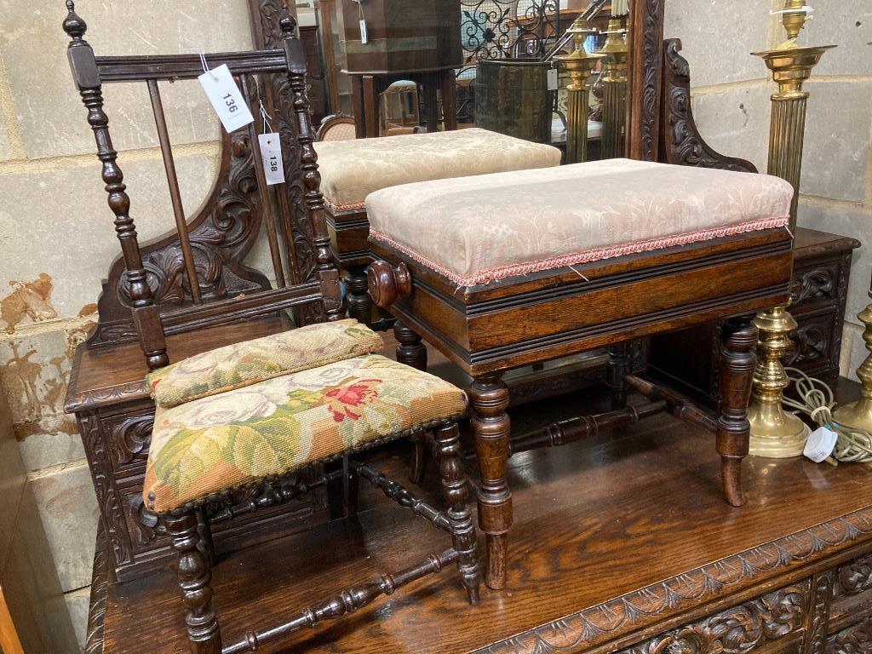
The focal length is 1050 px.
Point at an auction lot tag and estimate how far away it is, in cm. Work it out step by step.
Location: (226, 98)
Edges: (210, 70), (242, 126)
Size in pixels = sqrt((242 - 210)^2 + (126 - 70)^2) = 64 px
Actual size ≈ 8.0 cm
Depth = focal length * actual size / size in pixels = 1050 * 8.0 / 64 = 131.2 cm
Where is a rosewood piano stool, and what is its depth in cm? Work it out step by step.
Location: (582, 289)
Edges: (376, 302), (788, 271)
Size in pixels = sqrt((788 - 376)^2 + (302 - 271)^2) = 413 px
Actual size ≈ 46.5 cm
Depth = focal length * actual size / size in pixels = 1050 * 46.5 / 413 = 118.2 cm
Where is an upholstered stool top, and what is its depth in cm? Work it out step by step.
Location: (569, 215)
Edges: (370, 232), (792, 194)
Size in pixels = sqrt((792 - 370)^2 + (232 - 194)^2) = 424 px
Actual size ≈ 47.3 cm
Depth = focal length * actual size / size in pixels = 1050 * 47.3 / 424 = 117.1 cm
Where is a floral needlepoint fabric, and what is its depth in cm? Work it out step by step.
Location: (287, 426)
Edges: (148, 465), (455, 387)
Size in pixels = sqrt((455 - 148)^2 + (465 - 387)^2) = 317 px
Actual size ≈ 32.7 cm
Depth = focal length * actual size / size in pixels = 1050 * 32.7 / 317 = 108.3 cm
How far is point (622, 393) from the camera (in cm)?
166.2
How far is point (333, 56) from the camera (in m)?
1.412
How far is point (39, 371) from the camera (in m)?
1.433
